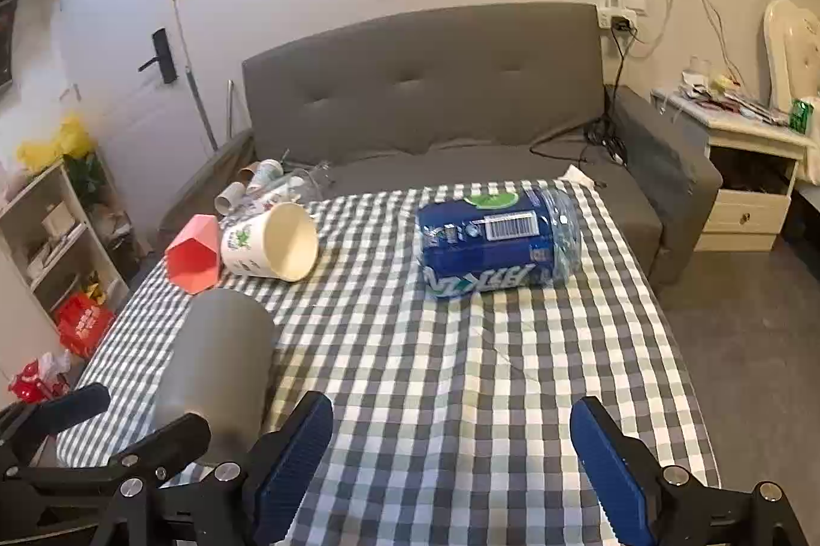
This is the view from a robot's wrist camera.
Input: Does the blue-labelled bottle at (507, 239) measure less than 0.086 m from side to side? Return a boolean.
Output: True
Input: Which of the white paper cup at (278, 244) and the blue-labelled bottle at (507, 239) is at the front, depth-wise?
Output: blue-labelled bottle
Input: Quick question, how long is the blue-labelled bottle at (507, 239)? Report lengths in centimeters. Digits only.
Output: 10.8
